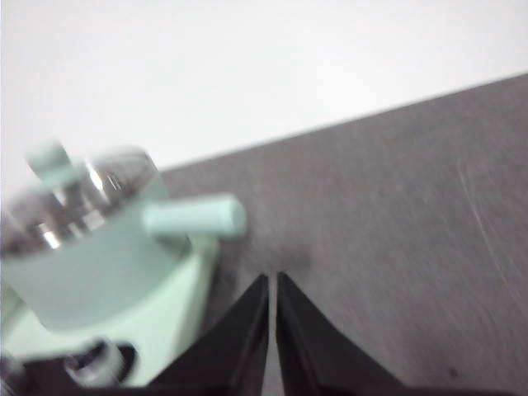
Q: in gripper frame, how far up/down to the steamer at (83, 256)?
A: For the arm to point straight at the steamer at (83, 256), its up/down shift in the gripper's frame is 7.4 centimetres down.
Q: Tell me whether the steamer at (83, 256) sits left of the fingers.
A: yes
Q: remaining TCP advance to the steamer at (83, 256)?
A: Only counting the approach direction, the steamer at (83, 256) is forward of the fingertip plane by 14.7 centimetres.
